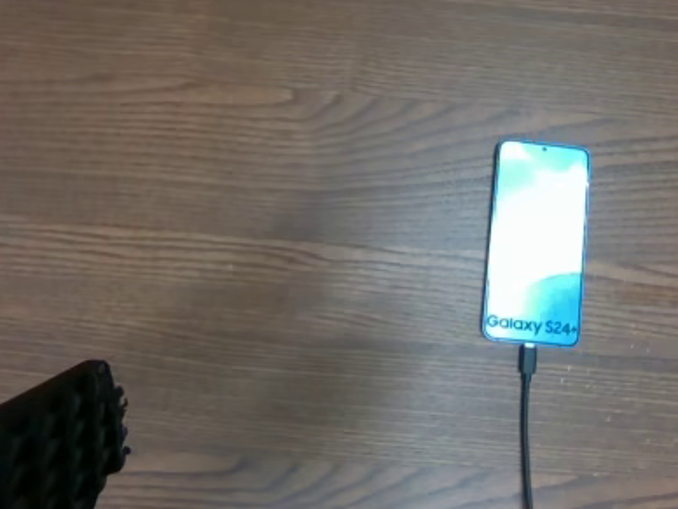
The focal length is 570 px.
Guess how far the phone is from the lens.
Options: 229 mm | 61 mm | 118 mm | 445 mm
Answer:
445 mm
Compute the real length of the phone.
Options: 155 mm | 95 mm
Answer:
155 mm
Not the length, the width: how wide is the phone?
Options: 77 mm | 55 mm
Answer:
77 mm
